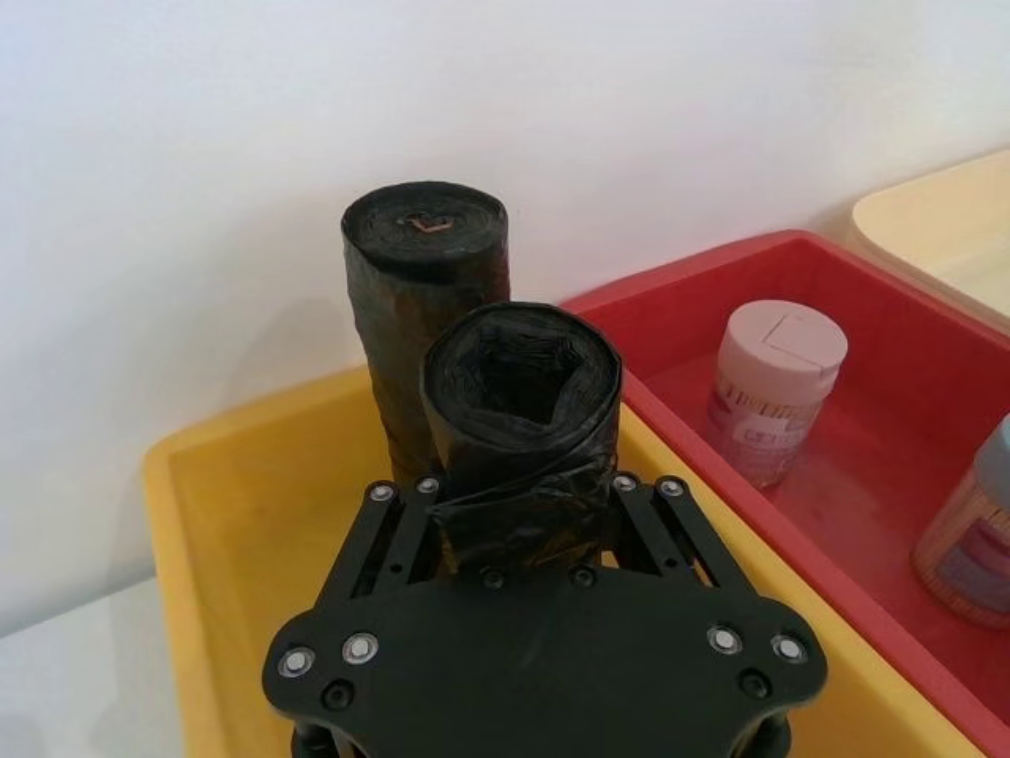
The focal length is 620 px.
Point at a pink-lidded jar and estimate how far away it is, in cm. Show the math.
Location: (783, 351)
Opposite edges: (719, 372), (819, 410)
Size in the image = sqrt((819 - 719)**2 + (410 - 372)**2) = 107 px
Physical size ~ 4.5 cm
Depth = focal length * physical size / size in the image = 620 * 4.5 / 107 = 26.1 cm
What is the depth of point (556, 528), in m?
0.130
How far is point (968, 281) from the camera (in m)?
0.441
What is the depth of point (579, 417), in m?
0.132
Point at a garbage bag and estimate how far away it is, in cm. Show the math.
Location: (521, 382)
Opposite edges: (434, 437), (615, 433)
Size in the image = sqrt((615 - 434)**2 + (437 - 433)**2) = 181 px
Physical size ~ 4.0 cm
Depth = focal length * physical size / size in the image = 620 * 4.0 / 181 = 13.7 cm
